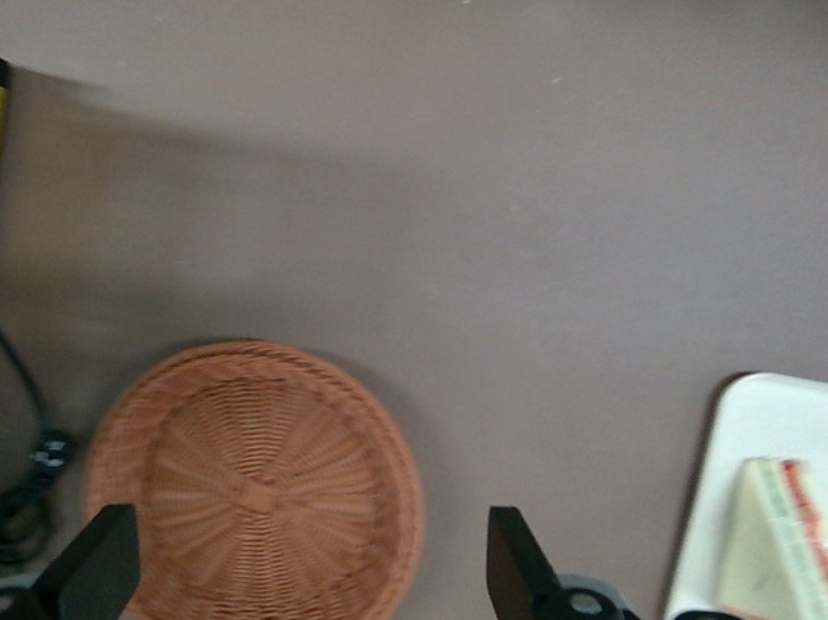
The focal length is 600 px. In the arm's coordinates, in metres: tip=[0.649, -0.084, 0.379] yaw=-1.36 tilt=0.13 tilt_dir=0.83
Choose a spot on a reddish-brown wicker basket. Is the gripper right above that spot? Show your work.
Reddish-brown wicker basket: at (268, 474)
Where the gripper would land: (379, 354)
Gap right in the image: about -0.101 m
Gap up in the image: about -0.108 m
Image right, in the arm's axes = (cos(yaw), sin(yaw)) = (cos(-1.36), sin(-1.36)) = (0.209, -0.978)
Image up, in the arm's axes = (-sin(yaw), cos(yaw)) = (0.978, 0.209)
Move = gap right * image right + gap up * image up = -0.101 * (0.209, -0.978) + (-0.108) * (0.978, 0.209) = (-0.127, 0.076) m
Goal = tip + move = (0.649, -0.084) + (-0.127, 0.076) = (0.522, -0.008) m
Length of the move = sqrt((-0.127)^2 + 0.076^2) = 0.148 m
Lined up (within 0.02 m)? 0.148 >= 0.02, so no
